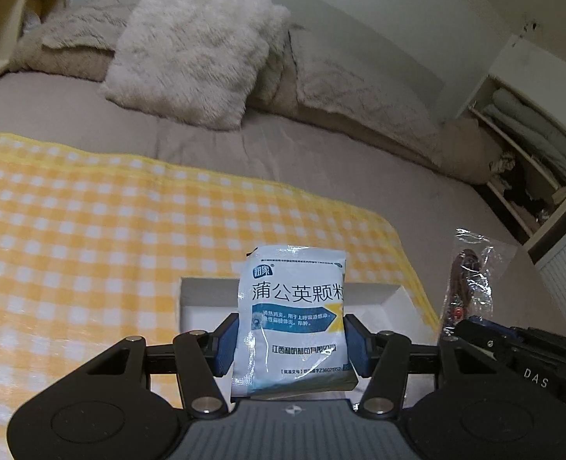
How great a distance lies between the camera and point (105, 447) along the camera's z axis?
3.7cm

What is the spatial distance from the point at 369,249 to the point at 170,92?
0.52 metres

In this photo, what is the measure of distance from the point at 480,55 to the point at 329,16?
0.91m

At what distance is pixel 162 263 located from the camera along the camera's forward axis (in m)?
0.33

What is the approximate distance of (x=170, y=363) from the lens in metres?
0.09

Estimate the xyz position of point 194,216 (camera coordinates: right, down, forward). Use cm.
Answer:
(-12.7, -2.0, 40.7)

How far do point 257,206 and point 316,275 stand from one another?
1.118 feet

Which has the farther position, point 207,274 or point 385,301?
point 385,301

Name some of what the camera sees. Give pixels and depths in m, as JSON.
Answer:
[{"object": "box", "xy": [395, 303], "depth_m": 0.408}]

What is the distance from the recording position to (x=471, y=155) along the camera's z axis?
116.2cm

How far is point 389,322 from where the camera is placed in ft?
1.34

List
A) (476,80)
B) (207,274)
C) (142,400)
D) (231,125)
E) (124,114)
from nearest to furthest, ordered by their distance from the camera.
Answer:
(142,400) < (207,274) < (124,114) < (231,125) < (476,80)

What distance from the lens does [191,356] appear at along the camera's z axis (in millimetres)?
82

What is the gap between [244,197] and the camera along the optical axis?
1.575ft

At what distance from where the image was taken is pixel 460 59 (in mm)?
1118

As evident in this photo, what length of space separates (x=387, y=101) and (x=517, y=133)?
83.9 cm

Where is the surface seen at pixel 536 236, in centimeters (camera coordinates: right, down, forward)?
(115.7, -0.1, 95.7)

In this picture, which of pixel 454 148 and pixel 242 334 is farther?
pixel 454 148
